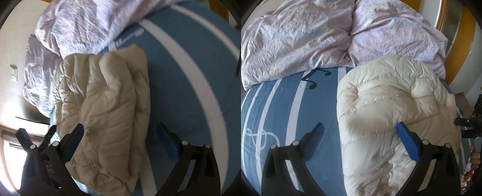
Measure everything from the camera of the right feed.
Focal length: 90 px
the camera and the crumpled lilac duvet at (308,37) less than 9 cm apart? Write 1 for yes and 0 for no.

0

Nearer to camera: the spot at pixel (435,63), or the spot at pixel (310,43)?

the spot at pixel (310,43)

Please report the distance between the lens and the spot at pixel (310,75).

29.6 cm

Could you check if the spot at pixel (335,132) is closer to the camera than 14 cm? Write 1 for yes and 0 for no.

0

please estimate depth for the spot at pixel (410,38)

25.8 cm

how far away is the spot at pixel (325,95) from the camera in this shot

25.0 cm

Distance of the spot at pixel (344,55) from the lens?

32.1 cm

